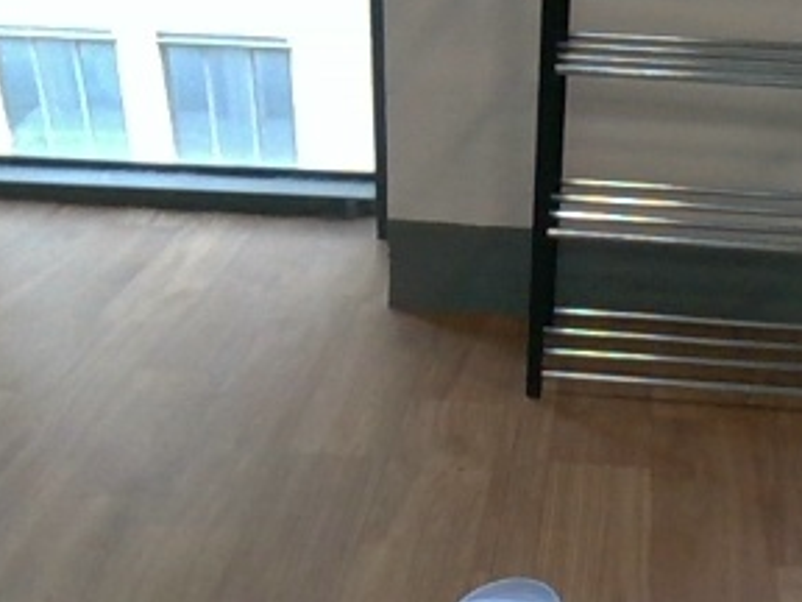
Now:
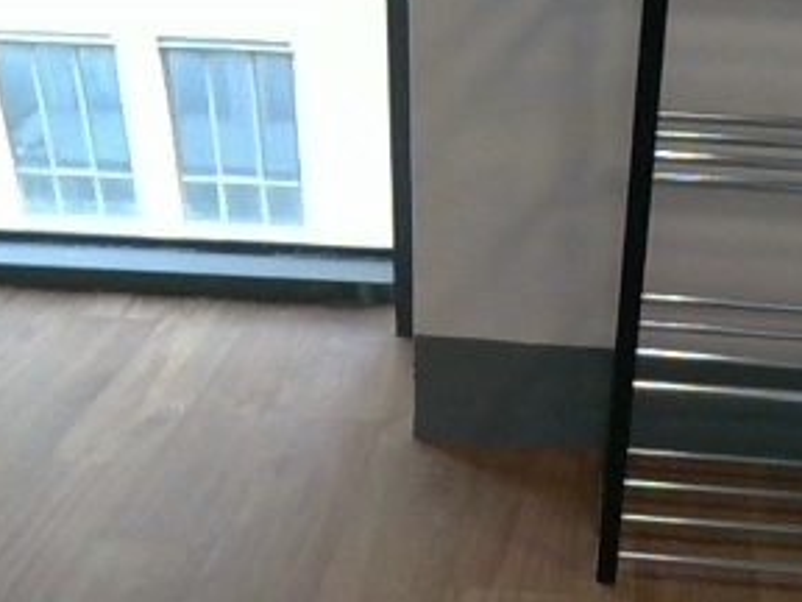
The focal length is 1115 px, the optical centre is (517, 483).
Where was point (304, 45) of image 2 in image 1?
[299, 40]
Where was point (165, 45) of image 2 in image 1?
[165, 41]
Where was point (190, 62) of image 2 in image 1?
[189, 55]
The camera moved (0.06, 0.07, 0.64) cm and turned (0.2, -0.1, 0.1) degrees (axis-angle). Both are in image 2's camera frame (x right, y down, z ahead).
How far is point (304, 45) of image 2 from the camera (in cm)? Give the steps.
Match in image 1: (299, 40)
Lens distortion: small
Corrected for the turn = (299, 40) rotated by (-0.2, 0.1, -0.1) degrees = (301, 45)
Shift in x = 301 - 304 = -3 px, too small to triangulate
Depth by eye ≈ 159.4 cm
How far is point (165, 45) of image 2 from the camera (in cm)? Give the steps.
Match in image 1: (165, 41)
Lens distortion: small
Corrected for the turn = (165, 41) rotated by (-0.2, 0.1, -0.1) degrees = (167, 46)
Shift in x = 167 - 165 = 2 px, too small to triangulate
Depth by eye ≈ 161.3 cm
